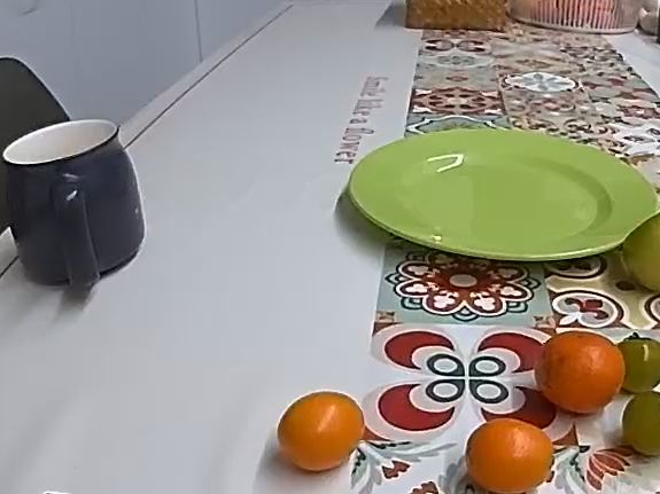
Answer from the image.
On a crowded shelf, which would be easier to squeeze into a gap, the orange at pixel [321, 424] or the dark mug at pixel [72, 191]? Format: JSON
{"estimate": "the orange"}

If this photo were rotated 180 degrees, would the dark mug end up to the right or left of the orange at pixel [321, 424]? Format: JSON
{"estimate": "right"}

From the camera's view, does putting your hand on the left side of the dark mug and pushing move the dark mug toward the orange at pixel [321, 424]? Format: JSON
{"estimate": "yes"}

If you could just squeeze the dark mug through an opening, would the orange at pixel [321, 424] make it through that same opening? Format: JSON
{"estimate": "yes"}

